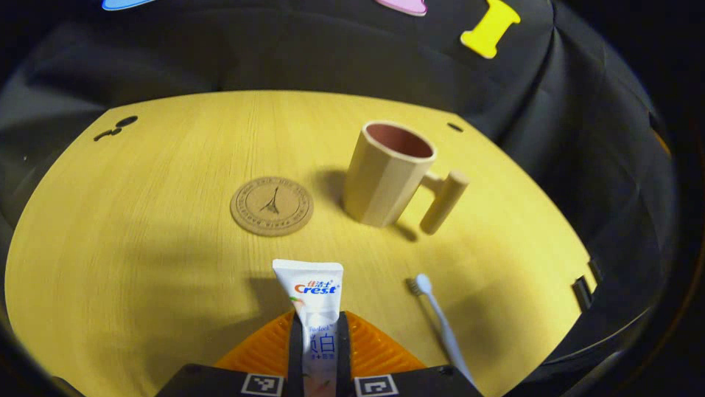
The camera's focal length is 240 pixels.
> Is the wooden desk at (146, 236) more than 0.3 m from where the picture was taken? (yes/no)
No
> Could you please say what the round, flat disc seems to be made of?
It seems to be made of cork.
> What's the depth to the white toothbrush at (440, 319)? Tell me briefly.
Roughly 0.190 m from the viewpoint.
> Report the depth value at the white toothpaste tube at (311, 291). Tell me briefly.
0.120 m, roughly.
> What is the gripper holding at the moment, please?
It is holding a white Crest toothpaste tube.
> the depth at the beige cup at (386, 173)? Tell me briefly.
Around 0.214 m.
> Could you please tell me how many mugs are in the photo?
Just one
